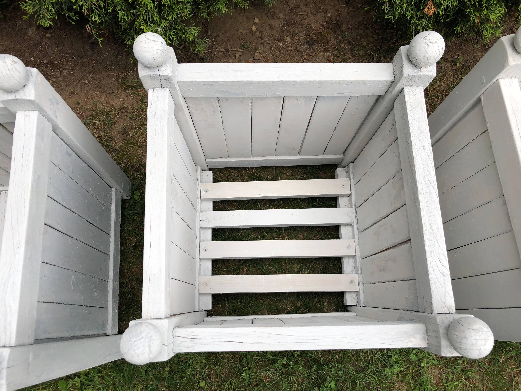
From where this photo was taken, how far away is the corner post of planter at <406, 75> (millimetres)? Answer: Roughly 768 millimetres.
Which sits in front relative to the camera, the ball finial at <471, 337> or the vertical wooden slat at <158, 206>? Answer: It's the ball finial.
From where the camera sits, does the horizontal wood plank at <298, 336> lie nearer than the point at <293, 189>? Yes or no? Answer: Yes.
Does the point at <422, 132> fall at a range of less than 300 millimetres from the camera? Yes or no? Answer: No.
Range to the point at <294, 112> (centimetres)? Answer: It's about 91.8 centimetres away.
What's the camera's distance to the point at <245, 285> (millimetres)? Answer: It's 1050 millimetres away.
